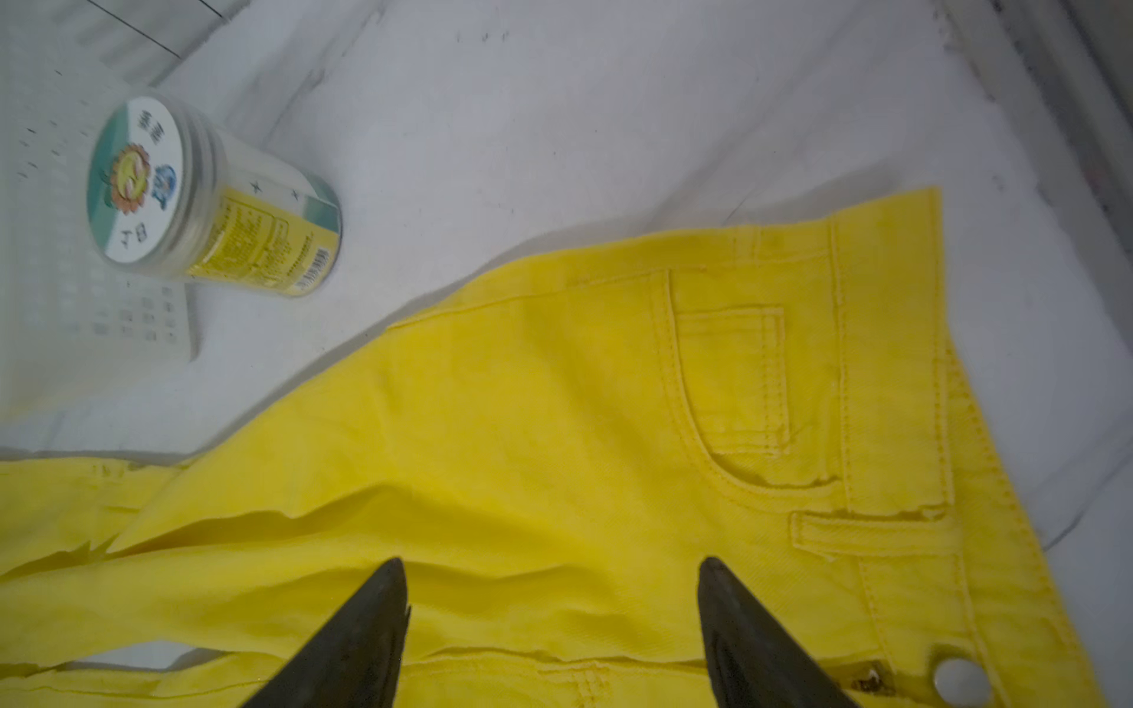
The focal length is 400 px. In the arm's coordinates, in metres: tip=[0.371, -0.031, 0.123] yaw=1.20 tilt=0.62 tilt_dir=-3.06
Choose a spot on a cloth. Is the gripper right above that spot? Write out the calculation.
Cloth: at (651, 404)
Going straight down, the gripper lands at: (609, 482)
Offset right in the picture ≈ 0.021 m
Offset up in the picture ≈ 0.035 m
Picture right, in the arm's axes = (cos(yaw), sin(yaw)) = (cos(1.20), sin(1.20)) = (0.362, 0.932)
Picture up, in the arm's axes = (-sin(yaw), cos(yaw)) = (-0.932, 0.362)
Move = offset right × picture right + offset up × picture up = 0.021 × (0.362, 0.932) + 0.035 × (-0.932, 0.362) = (-0.025, 0.032) m
New position = tip + move = (0.371, -0.031) + (-0.025, 0.032) = (0.346, 0.001) m
Distance to move = √((-0.025)² + 0.032²) = 0.041 m
Lined up (within 0.02 m)? 0.041 ≥ 0.02, so no
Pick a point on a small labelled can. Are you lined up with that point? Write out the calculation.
Small labelled can: at (198, 207)
Going straight down, the gripper lands at: (609, 482)
Offset right in the picture ≈ -0.178 m
Offset up in the picture ≈ 0.122 m
Picture right, in the arm's axes = (cos(yaw), sin(yaw)) = (cos(1.20), sin(1.20)) = (0.362, 0.932)
Picture up, in the arm's axes = (-sin(yaw), cos(yaw)) = (-0.932, 0.362)
Move = offset right × picture right + offset up × picture up = -0.178 × (0.362, 0.932) + 0.122 × (-0.932, 0.362) = (-0.178, -0.122) m
New position = tip + move = (0.371, -0.031) + (-0.178, -0.122) = (0.193, -0.153) m
Distance to move = √((-0.178)² + (-0.122)²) = 0.216 m
Lined up (within 0.02 m)? 0.216 ≥ 0.02, so no
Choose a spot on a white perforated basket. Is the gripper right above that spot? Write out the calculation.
White perforated basket: at (92, 325)
Going straight down, the gripper lands at: (609, 482)
Offset right in the picture ≈ -0.295 m
Offset up in the picture ≈ 0.079 m
Picture right, in the arm's axes = (cos(yaw), sin(yaw)) = (cos(1.20), sin(1.20)) = (0.362, 0.932)
Picture up, in the arm's axes = (-sin(yaw), cos(yaw)) = (-0.932, 0.362)
Move = offset right × picture right + offset up × picture up = -0.295 × (0.362, 0.932) + 0.079 × (-0.932, 0.362) = (-0.180, -0.246) m
New position = tip + move = (0.371, -0.031) + (-0.180, -0.246) = (0.191, -0.277) m
Distance to move = √((-0.180)² + (-0.246)²) = 0.305 m
Lined up (within 0.02 m)? 0.305 ≥ 0.02, so no
